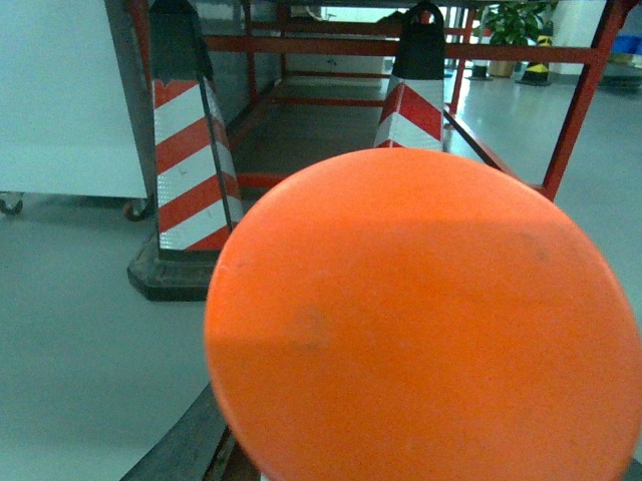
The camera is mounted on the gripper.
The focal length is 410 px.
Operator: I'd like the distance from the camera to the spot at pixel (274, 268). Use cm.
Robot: 7.9 centimeters
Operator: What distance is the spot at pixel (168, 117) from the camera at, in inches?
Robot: 35.1 inches
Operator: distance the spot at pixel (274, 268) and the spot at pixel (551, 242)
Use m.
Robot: 0.055 meters
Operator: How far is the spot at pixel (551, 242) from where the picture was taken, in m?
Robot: 0.080 meters
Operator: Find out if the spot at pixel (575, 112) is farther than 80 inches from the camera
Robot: no
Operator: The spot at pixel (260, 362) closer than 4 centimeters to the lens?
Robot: no
